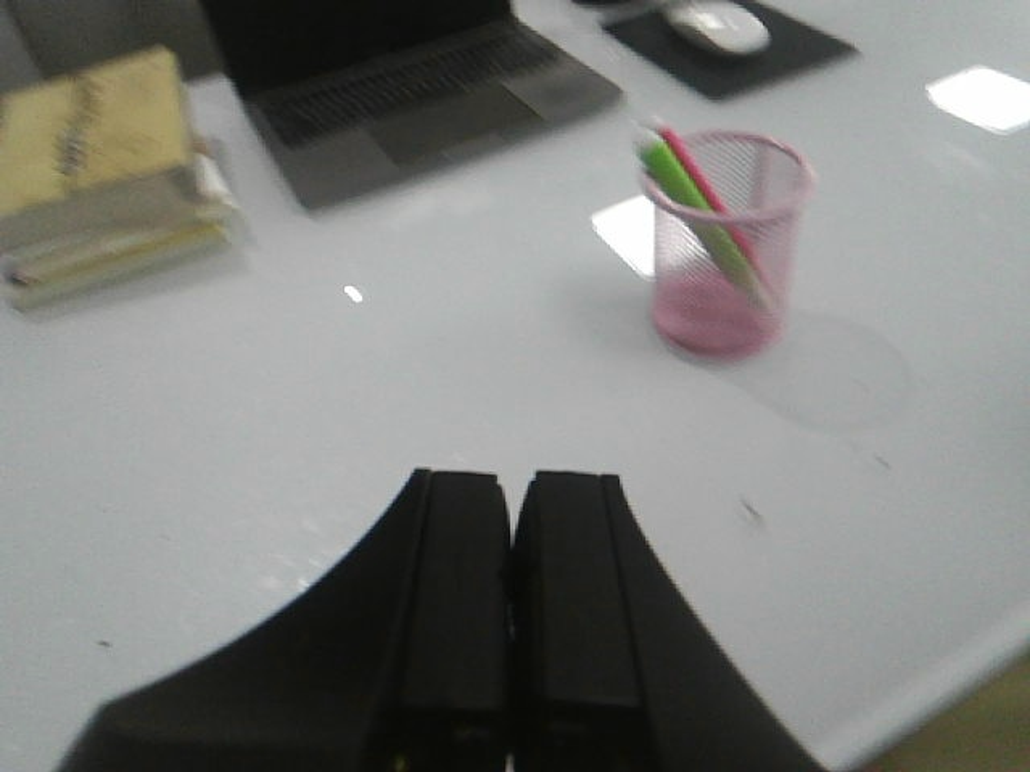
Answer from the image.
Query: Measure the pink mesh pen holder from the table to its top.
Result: It's 100 millimetres tall.
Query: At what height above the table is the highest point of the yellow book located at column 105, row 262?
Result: Its top is 26 millimetres up.
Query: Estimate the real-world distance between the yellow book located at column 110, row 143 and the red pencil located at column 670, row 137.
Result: 418 millimetres or so.
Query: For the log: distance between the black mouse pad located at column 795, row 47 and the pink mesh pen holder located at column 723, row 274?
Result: My estimate is 426 millimetres.
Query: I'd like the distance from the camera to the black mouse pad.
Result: It's about 740 millimetres away.
